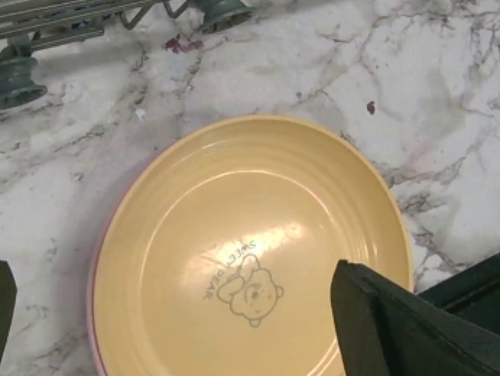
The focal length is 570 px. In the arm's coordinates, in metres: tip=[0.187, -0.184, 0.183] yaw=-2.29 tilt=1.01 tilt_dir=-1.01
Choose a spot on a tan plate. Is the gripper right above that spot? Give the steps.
Tan plate: pixel (226, 242)
Where the gripper would land: (52, 262)
Gap right in the picture: about 0.098 m
Gap up in the picture: about 0.010 m
Picture right, in the arm's axes = (cos(yaw), sin(yaw)) = (cos(-2.29), sin(-2.29)) = (-0.659, -0.752)
Picture up, in the arm's axes = (-sin(yaw), cos(yaw)) = (0.752, -0.659)
Move = gap right * picture right + gap up * picture up = 0.098 * (-0.659, -0.752) + 0.010 * (0.752, -0.659) = (-0.057, -0.080) m
New position = tip + move = (0.187, -0.184) + (-0.057, -0.080) = (0.130, -0.264) m
Length of the move = sqrt((-0.057)^2 + (-0.080)^2) = 0.098 m
Lined up (within 0.02 m)? 0.098 >= 0.02, so no
